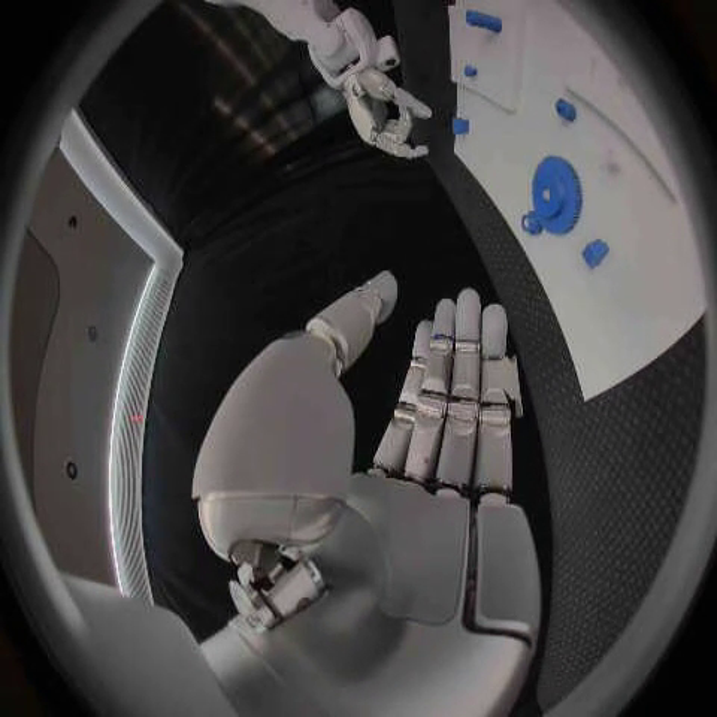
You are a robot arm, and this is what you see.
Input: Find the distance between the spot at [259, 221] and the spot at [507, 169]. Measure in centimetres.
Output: 134.5cm.
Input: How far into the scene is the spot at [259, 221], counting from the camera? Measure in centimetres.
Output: 108.9cm.
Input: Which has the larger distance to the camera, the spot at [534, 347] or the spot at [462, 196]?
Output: The spot at [462, 196].
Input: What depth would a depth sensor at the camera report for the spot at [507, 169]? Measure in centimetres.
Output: 17.8cm.
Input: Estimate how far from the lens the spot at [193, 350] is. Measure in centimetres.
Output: 81.3cm.
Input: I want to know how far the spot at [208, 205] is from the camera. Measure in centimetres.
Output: 103.7cm.
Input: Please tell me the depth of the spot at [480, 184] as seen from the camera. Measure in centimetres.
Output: 25.6cm.
